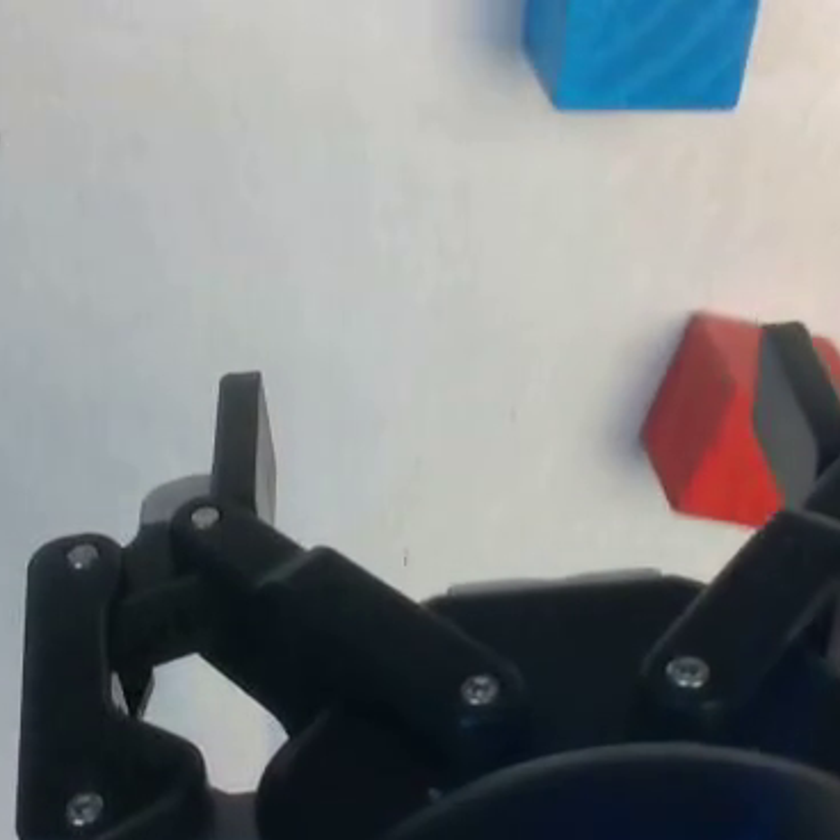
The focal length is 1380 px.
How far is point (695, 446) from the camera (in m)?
0.440
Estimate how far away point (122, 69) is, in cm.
39.7
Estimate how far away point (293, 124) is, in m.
0.409
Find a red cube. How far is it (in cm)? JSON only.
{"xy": [731, 425], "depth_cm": 42.3}
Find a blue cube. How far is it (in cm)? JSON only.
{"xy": [640, 51], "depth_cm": 35.1}
